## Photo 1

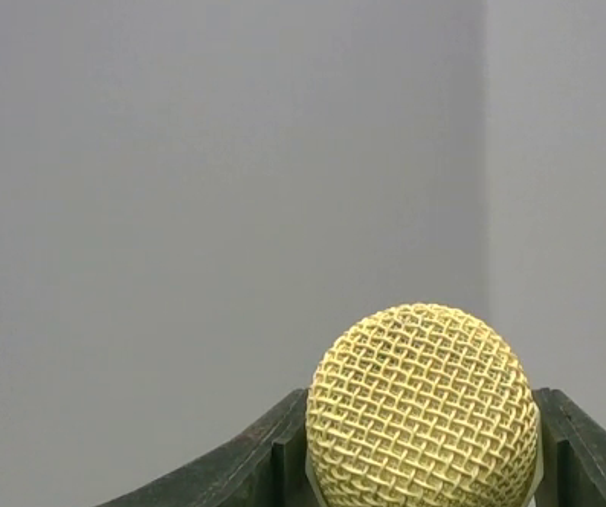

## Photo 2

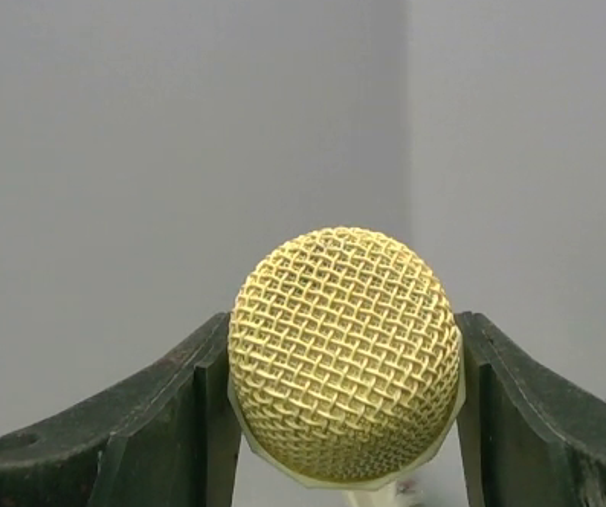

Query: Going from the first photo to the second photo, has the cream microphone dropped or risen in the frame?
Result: risen
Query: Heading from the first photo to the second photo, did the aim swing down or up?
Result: down
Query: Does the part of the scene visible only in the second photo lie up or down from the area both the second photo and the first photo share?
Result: down
